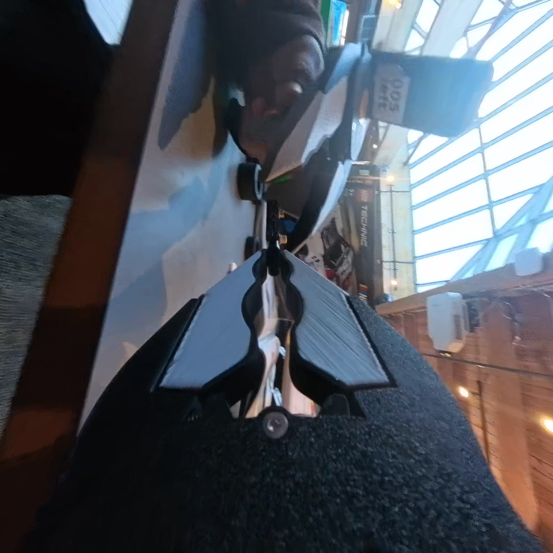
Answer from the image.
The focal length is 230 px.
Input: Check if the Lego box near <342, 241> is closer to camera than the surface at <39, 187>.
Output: nope
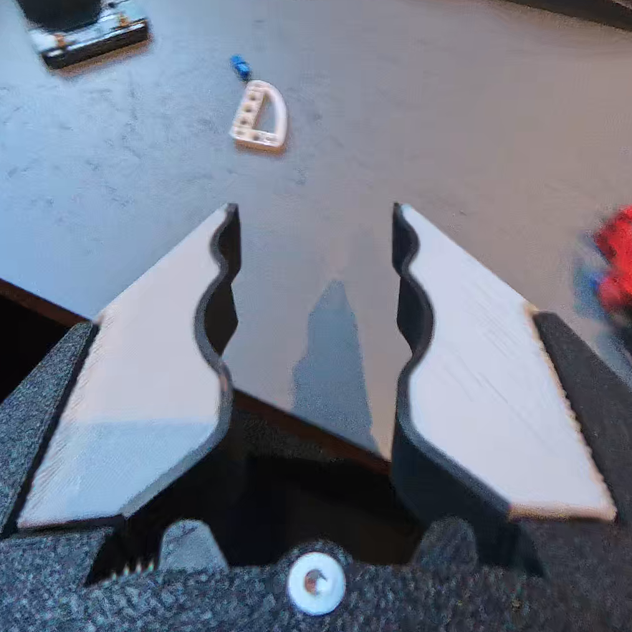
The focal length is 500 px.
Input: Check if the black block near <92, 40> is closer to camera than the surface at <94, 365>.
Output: nope
